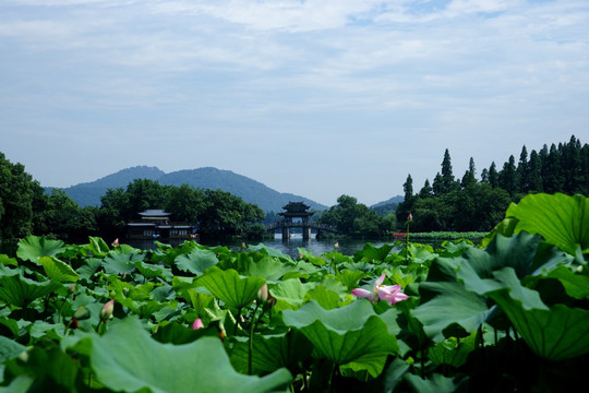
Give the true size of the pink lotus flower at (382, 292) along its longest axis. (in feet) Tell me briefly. 0.7 feet end to end.
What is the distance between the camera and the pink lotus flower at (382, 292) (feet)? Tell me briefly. Somewhere near 9.4 feet.
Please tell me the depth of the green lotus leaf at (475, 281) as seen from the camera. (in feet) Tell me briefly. It's about 9.3 feet away.
